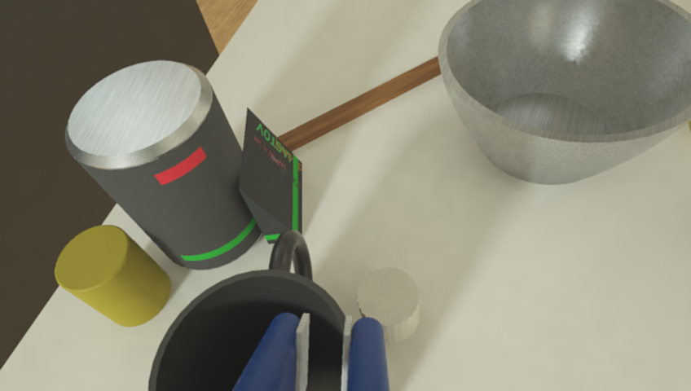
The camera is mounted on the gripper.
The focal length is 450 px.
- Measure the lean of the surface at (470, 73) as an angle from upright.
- 24°.
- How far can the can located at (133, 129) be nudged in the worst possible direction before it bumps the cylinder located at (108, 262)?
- 0.7 cm.
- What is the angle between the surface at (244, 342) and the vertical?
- 0°.
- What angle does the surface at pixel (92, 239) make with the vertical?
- 90°.
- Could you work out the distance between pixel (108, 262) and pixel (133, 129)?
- 7.6 cm.
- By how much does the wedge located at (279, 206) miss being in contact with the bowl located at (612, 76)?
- 11.4 cm.
